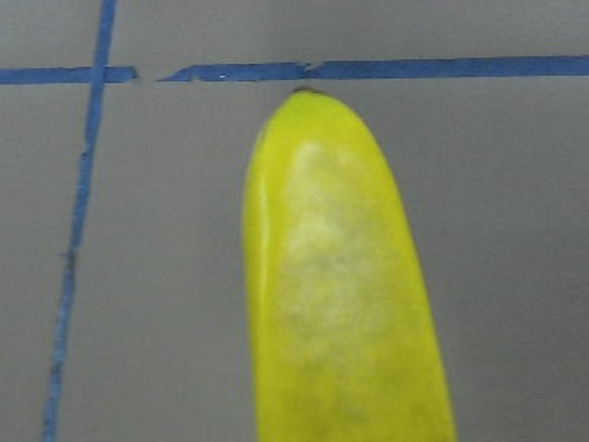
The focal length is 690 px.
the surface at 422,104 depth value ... 35.1 cm
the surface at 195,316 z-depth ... 36.7 cm
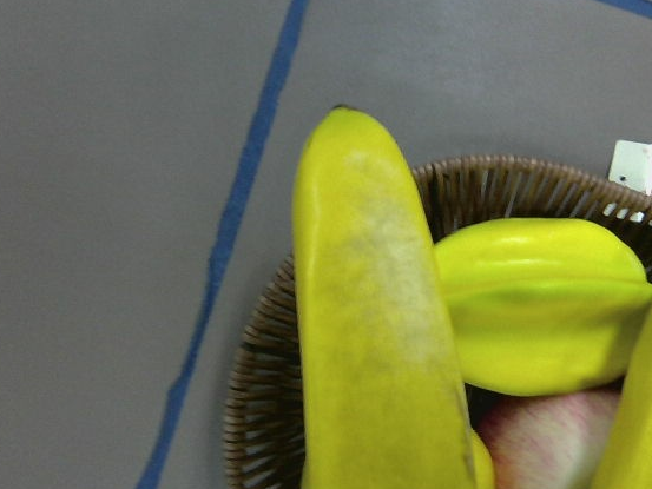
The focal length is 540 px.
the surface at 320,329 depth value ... 13.8 cm
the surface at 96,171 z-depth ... 27.0 cm
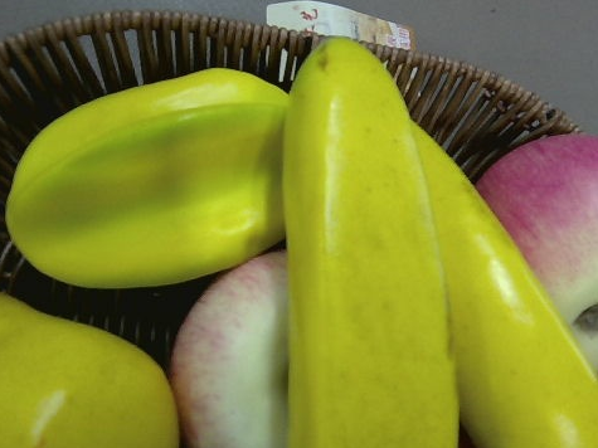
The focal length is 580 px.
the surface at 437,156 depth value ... 16.9 cm
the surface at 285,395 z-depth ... 15.6 cm
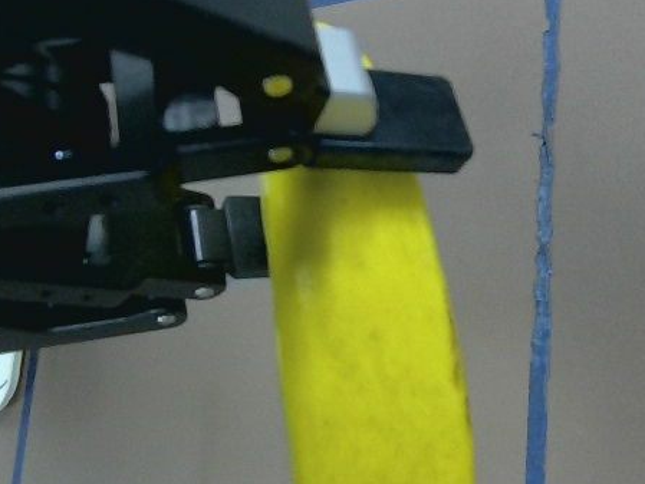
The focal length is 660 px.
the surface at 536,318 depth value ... 35.4 cm
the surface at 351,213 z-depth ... 13.0 cm
